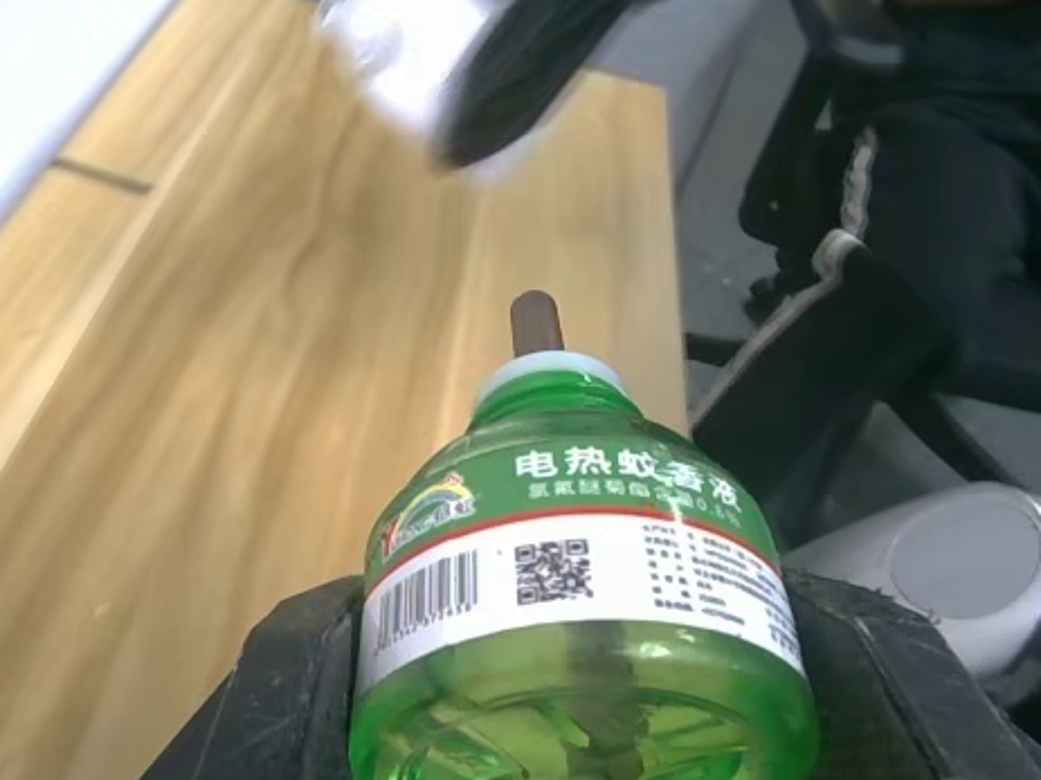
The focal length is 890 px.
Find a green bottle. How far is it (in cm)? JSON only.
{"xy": [581, 646], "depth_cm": 6.7}
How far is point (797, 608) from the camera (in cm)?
8.1
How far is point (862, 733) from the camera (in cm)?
7.1
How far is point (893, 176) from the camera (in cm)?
92.4
